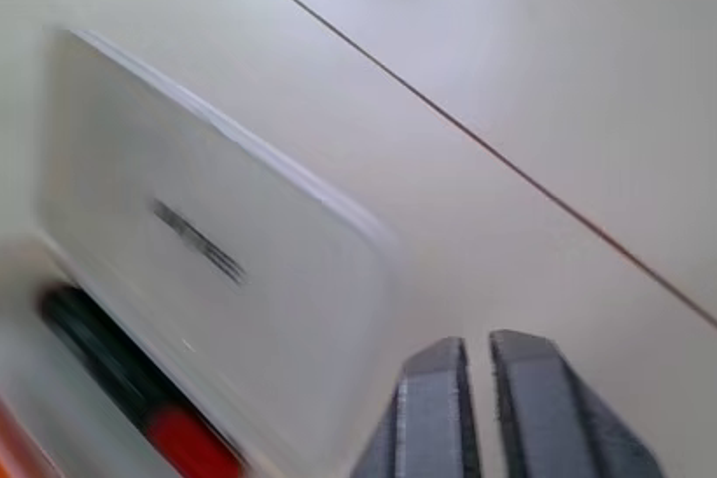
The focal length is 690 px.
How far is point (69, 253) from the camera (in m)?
0.284
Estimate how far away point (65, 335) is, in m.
0.260
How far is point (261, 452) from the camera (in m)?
0.231
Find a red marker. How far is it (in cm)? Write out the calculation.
Location: (128, 377)
Edges: (119, 409), (160, 371)
Size in pixels = √((160 - 119)² + (409 - 371)²) = 56 px
Physical size ≈ 1.9 cm
Depth = focal length × physical size / size in pixels = 690 × 1.9 / 56 = 23.4 cm
